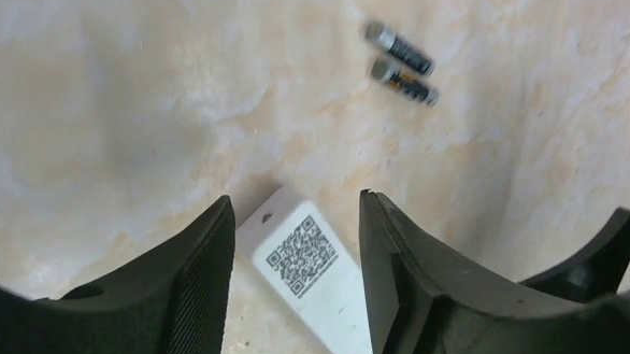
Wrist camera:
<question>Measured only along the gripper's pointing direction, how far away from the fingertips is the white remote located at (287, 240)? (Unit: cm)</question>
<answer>Approx. 0.9 cm.</answer>
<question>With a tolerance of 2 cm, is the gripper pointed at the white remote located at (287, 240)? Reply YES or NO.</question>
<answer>NO.</answer>
